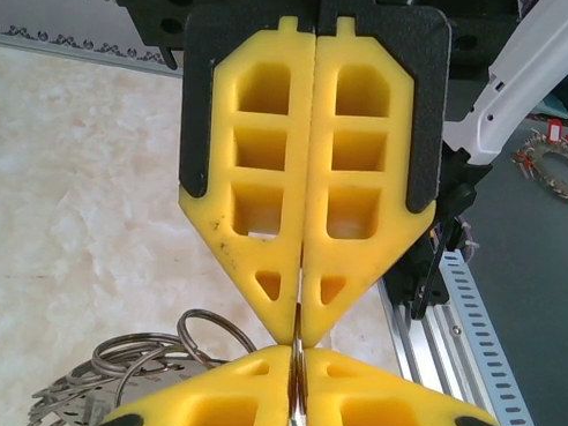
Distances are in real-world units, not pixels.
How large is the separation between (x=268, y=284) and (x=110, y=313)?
330 mm

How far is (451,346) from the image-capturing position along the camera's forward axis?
45.9cm

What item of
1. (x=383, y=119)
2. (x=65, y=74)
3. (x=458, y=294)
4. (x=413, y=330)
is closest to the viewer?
(x=383, y=119)

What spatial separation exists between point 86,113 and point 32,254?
19.2 cm

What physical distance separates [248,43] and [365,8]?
2.4 cm

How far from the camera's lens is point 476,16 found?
114mm

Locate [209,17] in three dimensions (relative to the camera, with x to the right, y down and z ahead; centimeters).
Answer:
(-1.5, -3.9, 8.9)

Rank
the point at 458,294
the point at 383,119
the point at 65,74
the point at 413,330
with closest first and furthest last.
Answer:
the point at 383,119 → the point at 413,330 → the point at 458,294 → the point at 65,74

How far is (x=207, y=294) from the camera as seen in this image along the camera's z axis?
0.42 meters

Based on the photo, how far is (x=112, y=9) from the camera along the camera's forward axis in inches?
24.24

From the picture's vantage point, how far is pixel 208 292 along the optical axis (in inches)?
16.57

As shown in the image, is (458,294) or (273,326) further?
(458,294)

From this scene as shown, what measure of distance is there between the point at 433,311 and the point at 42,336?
36.9 centimetres

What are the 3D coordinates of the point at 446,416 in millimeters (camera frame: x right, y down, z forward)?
(23, 29, 65)

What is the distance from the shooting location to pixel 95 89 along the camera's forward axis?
54.7 centimetres

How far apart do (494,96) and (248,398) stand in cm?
39.3

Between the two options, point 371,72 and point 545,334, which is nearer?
point 371,72

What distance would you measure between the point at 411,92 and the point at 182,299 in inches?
14.05

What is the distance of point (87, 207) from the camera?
0.44m

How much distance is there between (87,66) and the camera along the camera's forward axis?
568 millimetres

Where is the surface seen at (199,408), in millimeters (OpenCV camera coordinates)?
(-13, 31, 72)

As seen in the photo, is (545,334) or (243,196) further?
(545,334)

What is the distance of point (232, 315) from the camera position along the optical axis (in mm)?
414
